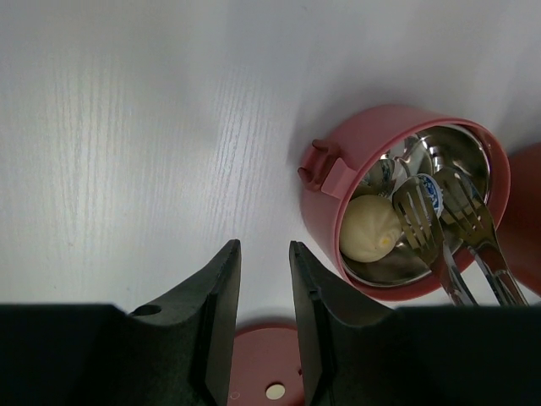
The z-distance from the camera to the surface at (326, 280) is 10 centimetres.
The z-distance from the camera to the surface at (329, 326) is 6 centimetres.
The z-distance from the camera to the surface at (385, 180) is 27 centimetres.
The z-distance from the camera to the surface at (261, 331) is 31 centimetres.
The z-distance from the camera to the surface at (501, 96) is 29 centimetres.
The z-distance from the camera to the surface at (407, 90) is 26 centimetres.
